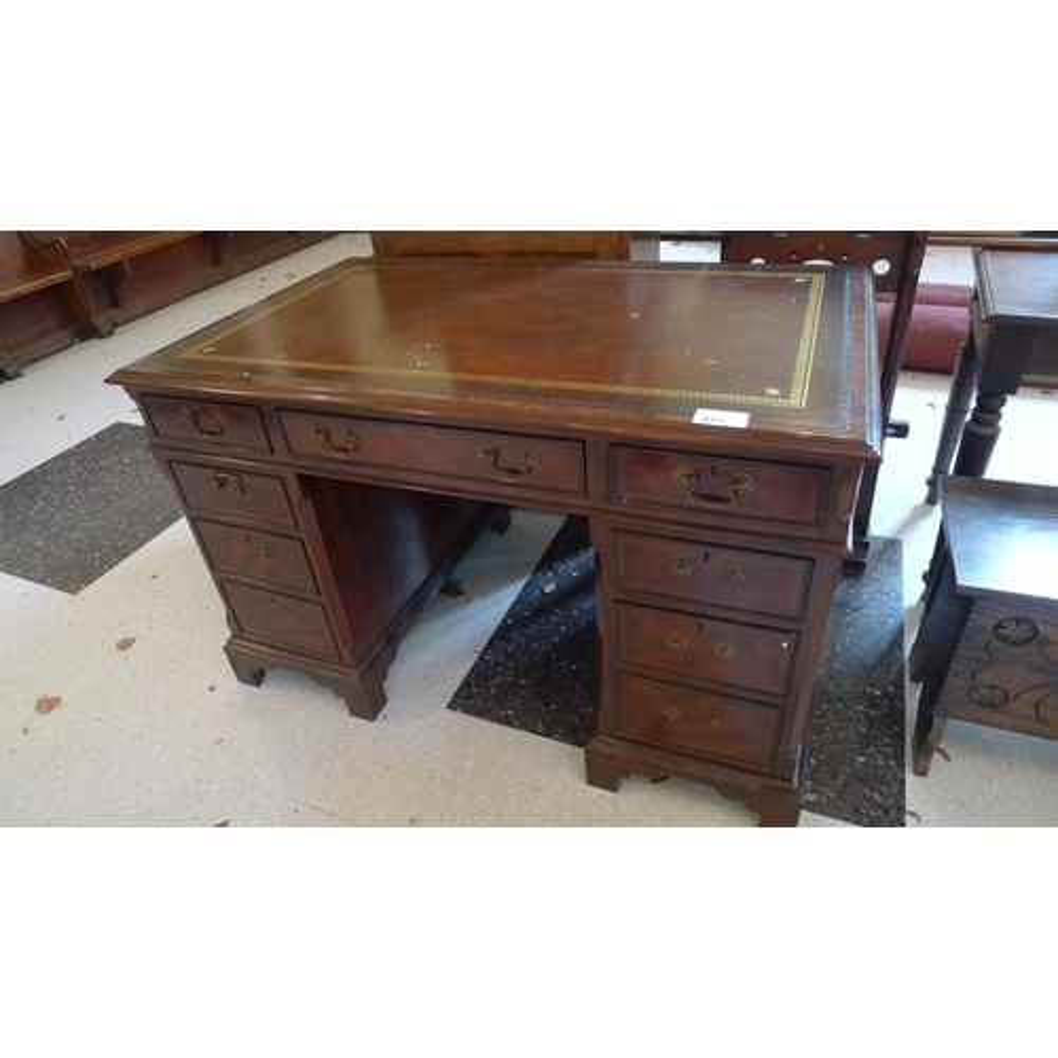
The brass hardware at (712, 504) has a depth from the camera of 119 cm.
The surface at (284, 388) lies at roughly 134 cm from the camera.
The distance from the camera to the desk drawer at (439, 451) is 131 cm.
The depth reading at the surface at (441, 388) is 129 cm.
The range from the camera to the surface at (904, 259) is 168 cm.
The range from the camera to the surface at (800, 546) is 118 cm.
